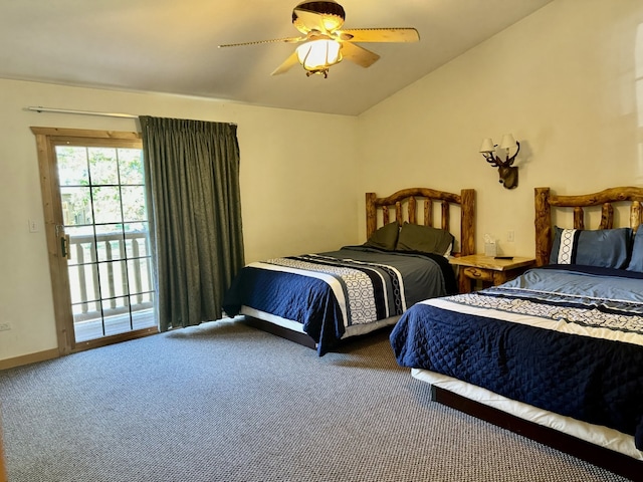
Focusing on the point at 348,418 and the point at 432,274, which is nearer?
the point at 348,418

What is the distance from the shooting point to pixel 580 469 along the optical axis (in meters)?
2.00

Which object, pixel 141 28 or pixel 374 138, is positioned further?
pixel 374 138

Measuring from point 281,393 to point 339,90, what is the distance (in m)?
3.49

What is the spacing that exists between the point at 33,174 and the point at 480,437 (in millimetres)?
3942

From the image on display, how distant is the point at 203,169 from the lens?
4398 millimetres

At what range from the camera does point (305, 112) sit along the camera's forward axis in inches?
211

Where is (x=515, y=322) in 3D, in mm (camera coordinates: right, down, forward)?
(1045, 440, 2285)

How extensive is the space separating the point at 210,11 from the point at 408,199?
3.07 metres

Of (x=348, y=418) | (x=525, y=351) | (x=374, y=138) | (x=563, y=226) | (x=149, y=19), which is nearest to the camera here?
(x=525, y=351)

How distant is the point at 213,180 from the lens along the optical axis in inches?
177

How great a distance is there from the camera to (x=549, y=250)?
12.8 feet

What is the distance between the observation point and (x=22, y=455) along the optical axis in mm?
2318

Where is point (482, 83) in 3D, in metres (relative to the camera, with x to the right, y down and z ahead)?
(1.66, -1.62, 4.39)

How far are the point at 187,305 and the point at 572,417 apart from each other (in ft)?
11.4

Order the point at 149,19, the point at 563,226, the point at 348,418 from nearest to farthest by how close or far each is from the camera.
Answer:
the point at 348,418 → the point at 149,19 → the point at 563,226

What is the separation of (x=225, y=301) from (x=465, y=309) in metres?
2.69

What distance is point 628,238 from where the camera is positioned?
329 cm

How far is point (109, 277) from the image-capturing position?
4.12 meters

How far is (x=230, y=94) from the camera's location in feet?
14.9

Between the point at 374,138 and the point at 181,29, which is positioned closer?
the point at 181,29

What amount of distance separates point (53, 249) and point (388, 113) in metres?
3.98

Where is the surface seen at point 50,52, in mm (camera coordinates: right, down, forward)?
(-2104, -1464, 3303)
